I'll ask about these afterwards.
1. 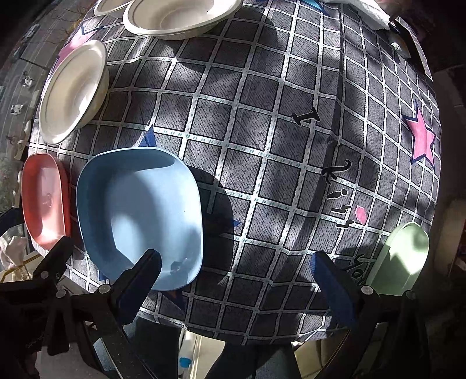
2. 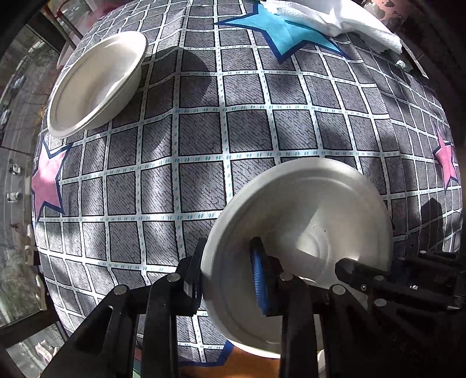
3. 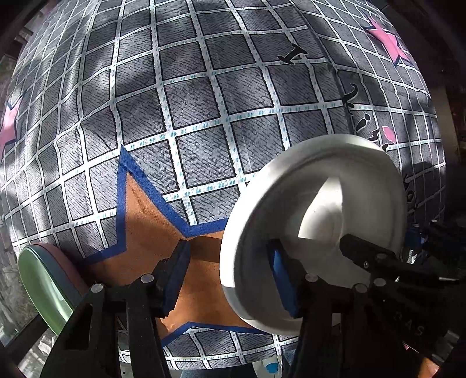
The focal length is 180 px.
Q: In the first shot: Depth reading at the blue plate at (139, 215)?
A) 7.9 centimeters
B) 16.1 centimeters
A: B)
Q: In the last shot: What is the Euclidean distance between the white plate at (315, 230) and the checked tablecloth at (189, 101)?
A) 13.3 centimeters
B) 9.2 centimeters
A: A)
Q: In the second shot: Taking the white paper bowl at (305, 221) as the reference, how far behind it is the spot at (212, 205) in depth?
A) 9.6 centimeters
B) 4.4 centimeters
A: B)
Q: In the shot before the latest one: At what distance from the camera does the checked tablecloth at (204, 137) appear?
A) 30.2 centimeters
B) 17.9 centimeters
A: B)
